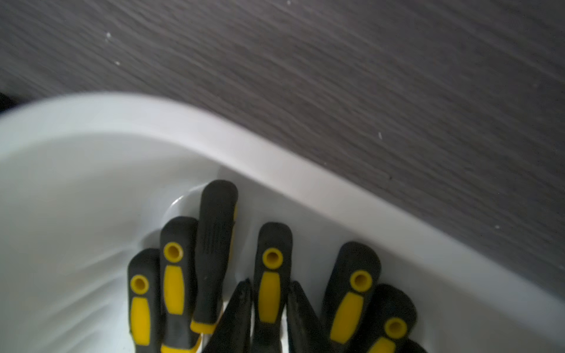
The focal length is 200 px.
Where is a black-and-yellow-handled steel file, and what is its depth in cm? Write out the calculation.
Location: (181, 341)
Opposite edges: (161, 284), (196, 284)
Apparent size = 196 − 161 = 35 px
True size ≈ 1.5 cm
Distance from the camera = focal length × true size ÷ apparent size = 200 × 1.5 ÷ 35 = 8.6 cm
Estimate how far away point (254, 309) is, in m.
0.09
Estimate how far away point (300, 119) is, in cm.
9.0
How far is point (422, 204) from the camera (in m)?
0.09
